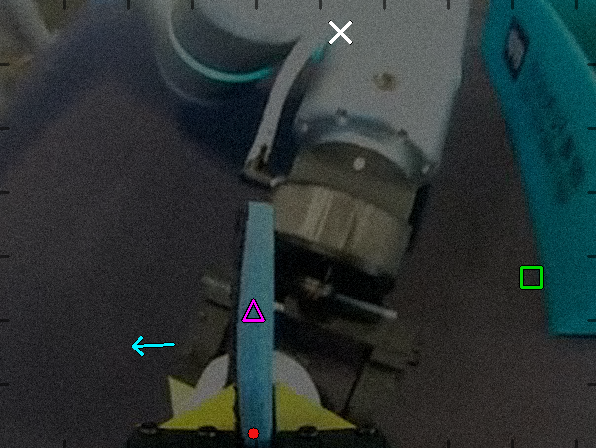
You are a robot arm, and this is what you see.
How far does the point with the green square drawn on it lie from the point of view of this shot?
0.299 m
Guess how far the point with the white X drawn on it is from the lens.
0.244 m
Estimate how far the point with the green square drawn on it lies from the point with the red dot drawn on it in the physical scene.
0.290 m
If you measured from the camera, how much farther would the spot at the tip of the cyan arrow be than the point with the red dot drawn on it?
0.191 m
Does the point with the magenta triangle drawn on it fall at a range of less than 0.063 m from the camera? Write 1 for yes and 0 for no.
0
